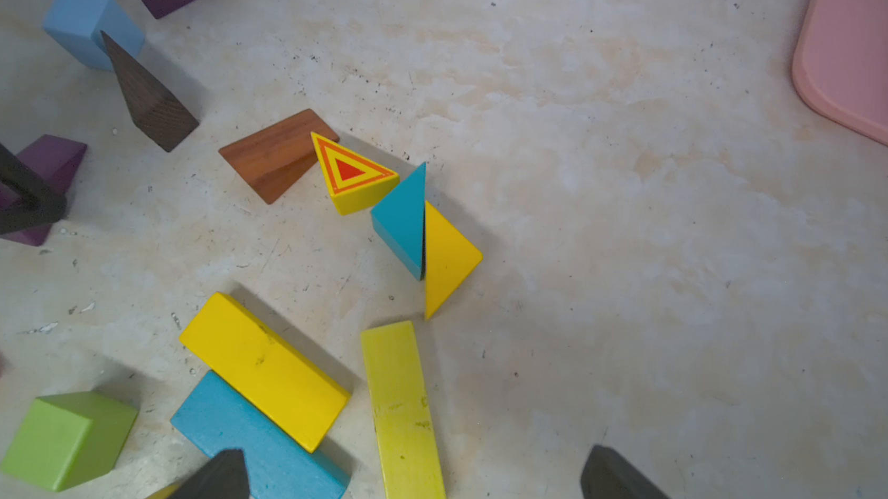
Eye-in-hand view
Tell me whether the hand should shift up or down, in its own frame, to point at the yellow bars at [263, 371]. Down.
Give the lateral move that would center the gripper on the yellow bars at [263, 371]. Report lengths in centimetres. 8.0 centimeters left.
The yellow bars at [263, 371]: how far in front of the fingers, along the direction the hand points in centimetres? Approx. 7.3 centimeters.
